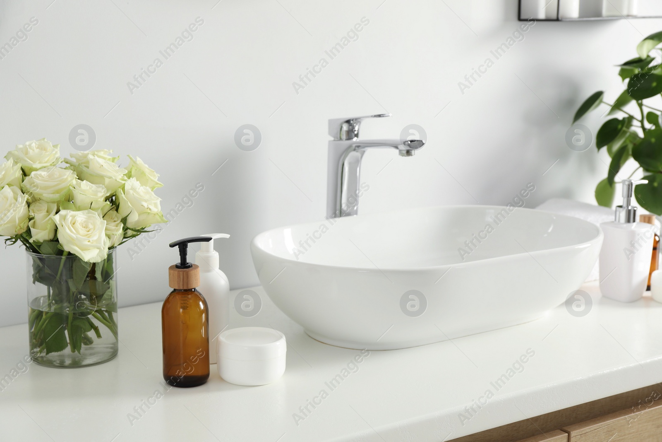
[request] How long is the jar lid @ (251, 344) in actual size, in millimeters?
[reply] 79 mm
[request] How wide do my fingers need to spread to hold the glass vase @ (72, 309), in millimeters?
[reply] 106 mm
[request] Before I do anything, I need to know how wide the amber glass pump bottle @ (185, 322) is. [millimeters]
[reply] 56 mm
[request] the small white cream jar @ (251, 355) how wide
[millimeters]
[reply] 78 mm
